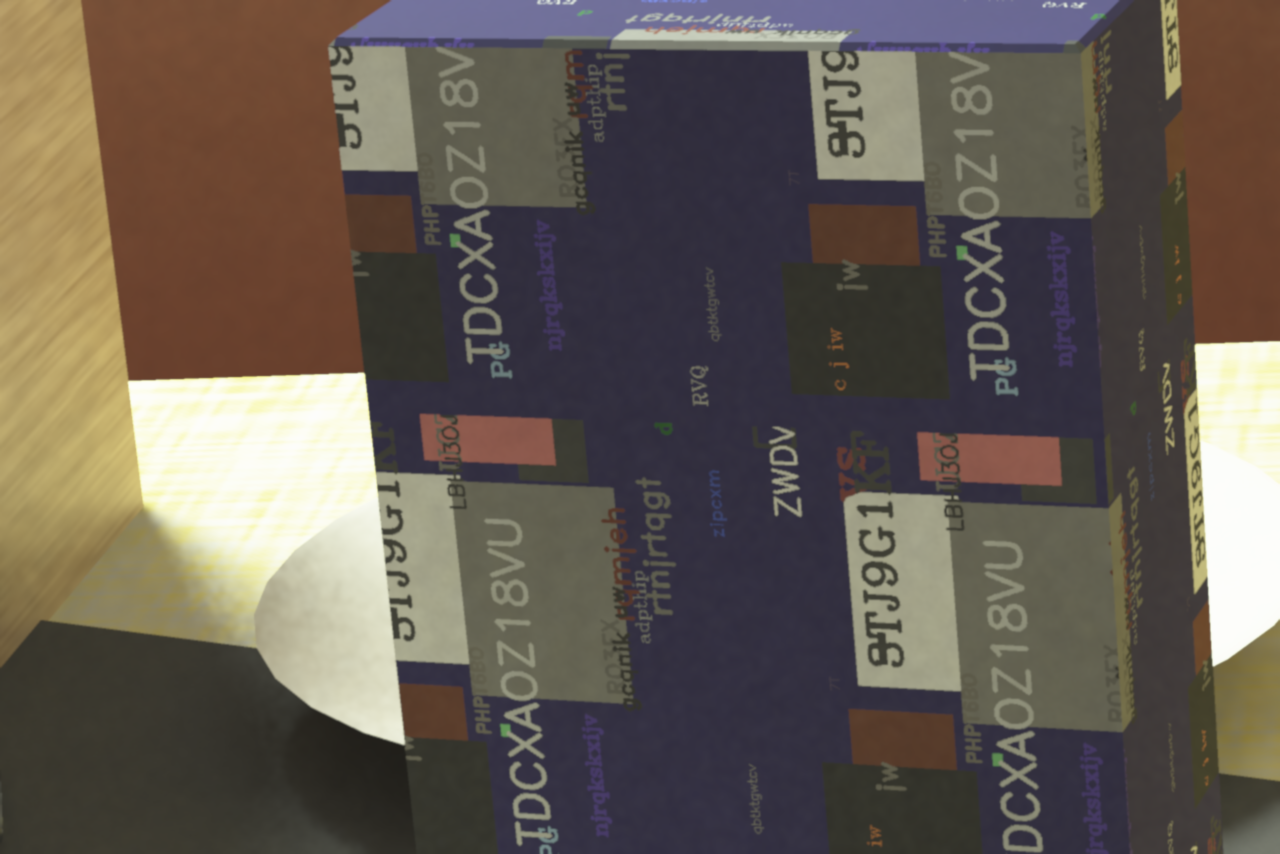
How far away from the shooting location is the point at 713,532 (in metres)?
0.580

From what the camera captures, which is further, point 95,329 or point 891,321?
point 95,329

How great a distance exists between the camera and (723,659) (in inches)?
23.01

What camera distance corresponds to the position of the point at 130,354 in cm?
125.5

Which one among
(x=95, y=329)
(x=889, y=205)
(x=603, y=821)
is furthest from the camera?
(x=95, y=329)

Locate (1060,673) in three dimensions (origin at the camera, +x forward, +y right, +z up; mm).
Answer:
(571, 46, -27)

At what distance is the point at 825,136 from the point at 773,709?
6.8cm

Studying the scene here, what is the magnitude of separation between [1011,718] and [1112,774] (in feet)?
0.041

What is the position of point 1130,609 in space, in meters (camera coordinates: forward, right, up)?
(0.572, 0.054, -0.020)

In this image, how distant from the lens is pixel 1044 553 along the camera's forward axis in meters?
0.566

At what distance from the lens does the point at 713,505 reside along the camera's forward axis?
57.9 cm

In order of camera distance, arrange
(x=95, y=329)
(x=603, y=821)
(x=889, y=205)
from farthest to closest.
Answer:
1. (x=95, y=329)
2. (x=603, y=821)
3. (x=889, y=205)

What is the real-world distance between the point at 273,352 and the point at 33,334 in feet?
1.070

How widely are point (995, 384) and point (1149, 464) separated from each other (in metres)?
0.025

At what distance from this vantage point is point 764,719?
23.04 inches

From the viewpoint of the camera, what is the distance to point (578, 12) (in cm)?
57.7

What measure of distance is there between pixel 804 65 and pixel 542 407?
0.052 metres

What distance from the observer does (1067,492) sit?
56.3cm

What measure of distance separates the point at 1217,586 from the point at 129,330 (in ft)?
1.502

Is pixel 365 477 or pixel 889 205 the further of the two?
pixel 365 477

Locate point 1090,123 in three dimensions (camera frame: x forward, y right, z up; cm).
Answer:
(55.0, 4.7, 3.2)

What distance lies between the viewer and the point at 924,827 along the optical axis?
1.912 feet

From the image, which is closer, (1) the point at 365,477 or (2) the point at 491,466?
(2) the point at 491,466
